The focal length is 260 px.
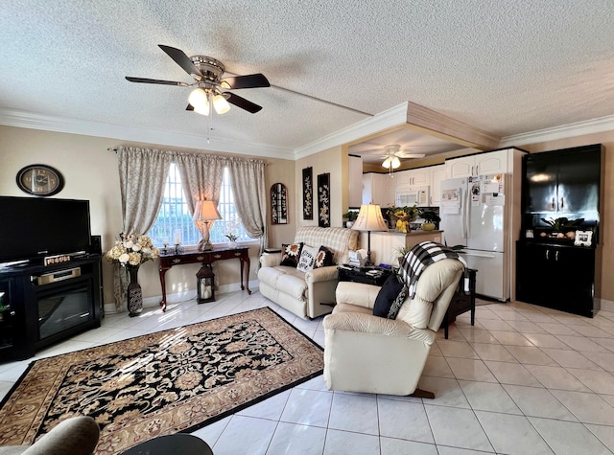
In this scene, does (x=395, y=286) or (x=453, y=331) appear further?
(x=453, y=331)

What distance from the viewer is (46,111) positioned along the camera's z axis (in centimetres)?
296

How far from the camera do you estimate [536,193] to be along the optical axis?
3674 mm

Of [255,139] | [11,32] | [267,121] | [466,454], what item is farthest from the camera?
[255,139]

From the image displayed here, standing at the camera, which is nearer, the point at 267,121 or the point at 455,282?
the point at 455,282

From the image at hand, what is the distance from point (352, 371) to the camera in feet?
5.85

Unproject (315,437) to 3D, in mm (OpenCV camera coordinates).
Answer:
(48, 1239, 1525)

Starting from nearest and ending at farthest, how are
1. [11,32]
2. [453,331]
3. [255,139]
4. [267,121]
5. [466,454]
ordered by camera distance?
[466,454] → [11,32] → [453,331] → [267,121] → [255,139]

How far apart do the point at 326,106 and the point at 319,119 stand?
39 centimetres

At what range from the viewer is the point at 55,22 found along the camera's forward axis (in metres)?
1.60

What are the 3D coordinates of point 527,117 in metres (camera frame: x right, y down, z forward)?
(2.71, -1.36, 3.19)

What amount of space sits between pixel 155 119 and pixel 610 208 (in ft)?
19.4

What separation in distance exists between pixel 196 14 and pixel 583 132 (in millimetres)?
4726

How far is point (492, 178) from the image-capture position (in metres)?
3.71

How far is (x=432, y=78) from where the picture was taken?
2.26m

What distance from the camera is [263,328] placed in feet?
9.66

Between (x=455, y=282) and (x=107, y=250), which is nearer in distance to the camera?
(x=455, y=282)

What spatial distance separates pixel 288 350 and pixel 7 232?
9.60ft

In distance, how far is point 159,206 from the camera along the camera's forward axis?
376 centimetres

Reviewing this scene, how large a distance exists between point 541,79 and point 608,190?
224 cm

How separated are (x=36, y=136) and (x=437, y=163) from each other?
6146mm

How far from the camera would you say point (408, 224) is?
304 cm

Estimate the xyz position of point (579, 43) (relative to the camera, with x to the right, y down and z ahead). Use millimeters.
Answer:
(1898, -1281, 1799)
